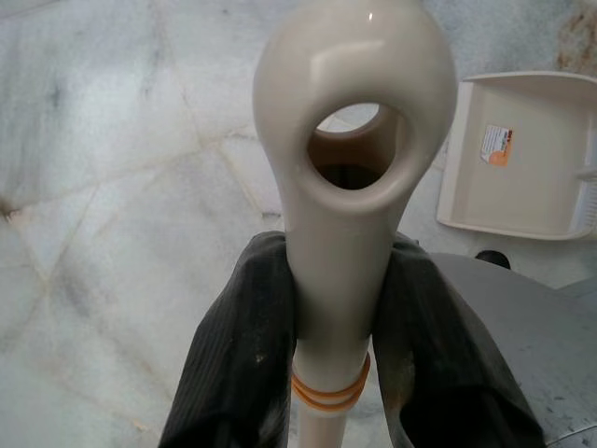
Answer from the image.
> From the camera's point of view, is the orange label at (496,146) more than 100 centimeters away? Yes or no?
No.
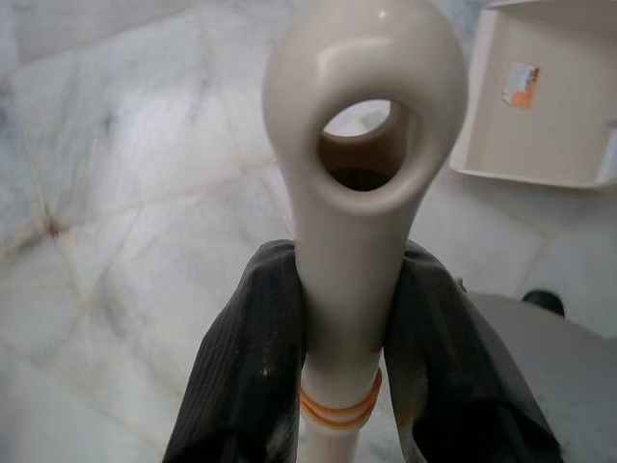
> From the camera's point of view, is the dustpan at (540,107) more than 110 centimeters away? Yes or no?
No.
